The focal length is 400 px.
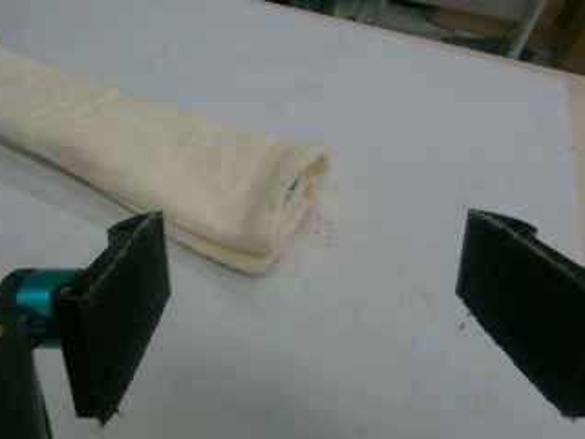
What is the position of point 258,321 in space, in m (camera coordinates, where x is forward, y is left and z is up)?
(0.169, 0.015, -0.043)

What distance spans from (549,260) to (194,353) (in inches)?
4.97

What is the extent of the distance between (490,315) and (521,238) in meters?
0.02

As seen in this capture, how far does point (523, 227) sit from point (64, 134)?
0.21 m

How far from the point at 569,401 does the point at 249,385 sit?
0.348 feet

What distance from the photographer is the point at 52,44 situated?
1.107 feet

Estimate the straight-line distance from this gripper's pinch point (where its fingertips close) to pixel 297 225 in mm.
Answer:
96

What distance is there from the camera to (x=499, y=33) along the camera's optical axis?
2109mm

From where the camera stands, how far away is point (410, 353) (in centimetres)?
16.6

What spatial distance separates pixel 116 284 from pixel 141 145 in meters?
0.16

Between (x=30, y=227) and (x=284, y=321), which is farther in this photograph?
(x=30, y=227)

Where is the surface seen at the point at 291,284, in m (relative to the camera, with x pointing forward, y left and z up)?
(0.184, 0.001, -0.030)

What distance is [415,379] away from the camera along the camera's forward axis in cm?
15.8

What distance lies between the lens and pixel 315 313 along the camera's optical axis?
0.17m

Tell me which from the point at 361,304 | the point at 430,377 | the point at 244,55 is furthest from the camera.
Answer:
the point at 244,55

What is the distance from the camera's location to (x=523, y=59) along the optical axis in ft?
6.76

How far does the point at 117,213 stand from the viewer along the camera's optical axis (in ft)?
0.67

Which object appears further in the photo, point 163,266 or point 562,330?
point 163,266

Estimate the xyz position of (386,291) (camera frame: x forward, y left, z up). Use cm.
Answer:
(18.7, -4.3, -3.3)

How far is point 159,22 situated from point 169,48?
65mm

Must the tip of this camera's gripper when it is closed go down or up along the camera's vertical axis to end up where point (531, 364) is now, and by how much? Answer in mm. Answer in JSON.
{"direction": "down", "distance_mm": 22}

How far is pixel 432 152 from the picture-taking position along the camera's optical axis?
0.890 ft

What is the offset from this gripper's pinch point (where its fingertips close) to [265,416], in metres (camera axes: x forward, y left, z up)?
(0.030, 0.013, -0.064)

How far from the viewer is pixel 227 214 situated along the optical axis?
0.19 meters

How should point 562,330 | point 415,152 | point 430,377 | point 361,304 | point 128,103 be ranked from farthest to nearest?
point 415,152 → point 128,103 → point 361,304 → point 430,377 → point 562,330

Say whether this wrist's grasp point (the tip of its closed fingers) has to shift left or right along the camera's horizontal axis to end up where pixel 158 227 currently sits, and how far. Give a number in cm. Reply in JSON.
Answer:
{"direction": "left", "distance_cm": 3.7}

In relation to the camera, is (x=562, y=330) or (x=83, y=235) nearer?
(x=562, y=330)
